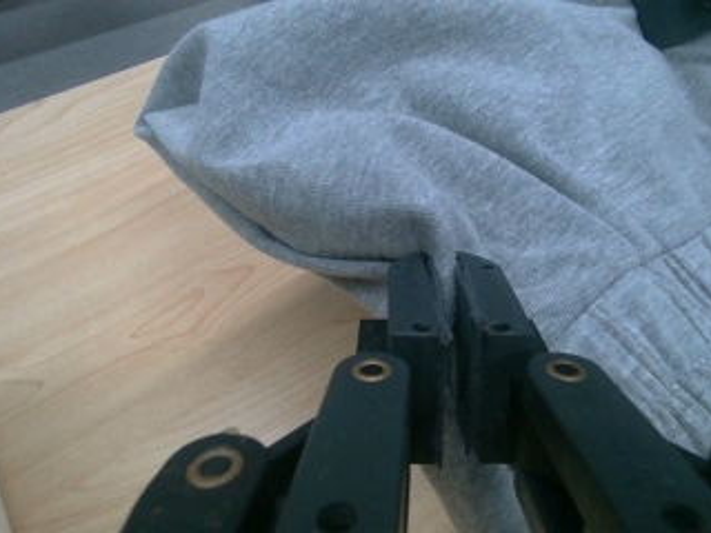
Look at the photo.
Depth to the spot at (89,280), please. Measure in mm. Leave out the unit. 240
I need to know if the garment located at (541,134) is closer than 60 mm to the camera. nope
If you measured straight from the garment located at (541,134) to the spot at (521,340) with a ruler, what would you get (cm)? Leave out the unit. 7.5
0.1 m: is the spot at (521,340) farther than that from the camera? nope
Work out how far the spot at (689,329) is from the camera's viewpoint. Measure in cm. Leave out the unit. 12.3
